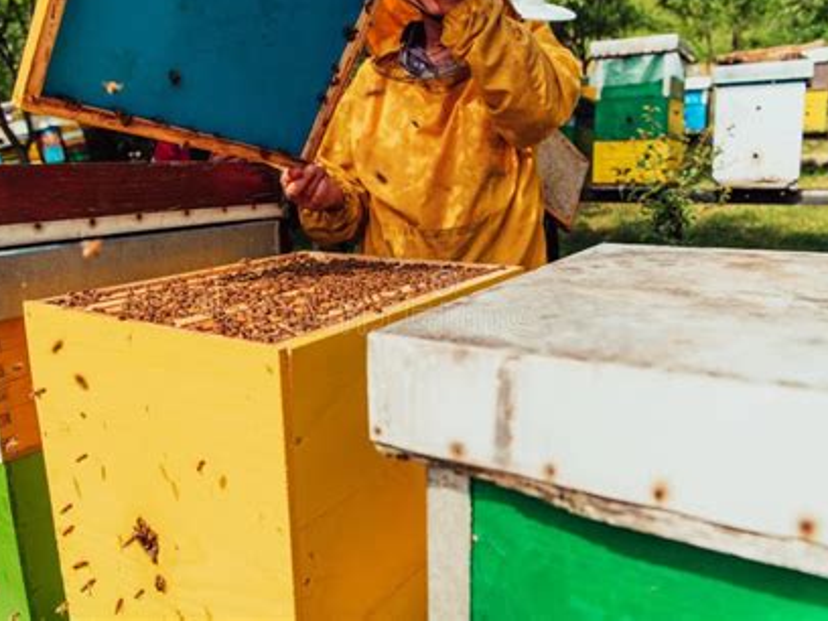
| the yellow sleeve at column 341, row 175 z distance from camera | 8.2 ft |
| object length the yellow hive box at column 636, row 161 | 1.4 ft |
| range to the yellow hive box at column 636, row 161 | 16.3 ft |
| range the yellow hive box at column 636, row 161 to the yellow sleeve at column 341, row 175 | 9.4 ft |
